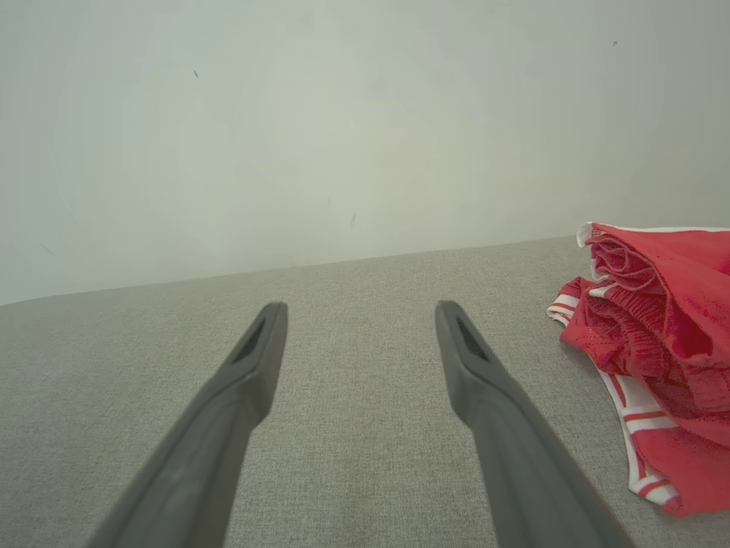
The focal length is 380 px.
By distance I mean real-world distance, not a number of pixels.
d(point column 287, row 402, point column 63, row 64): 59.3cm.
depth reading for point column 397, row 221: 58.2cm.
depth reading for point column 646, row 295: 19.8cm.
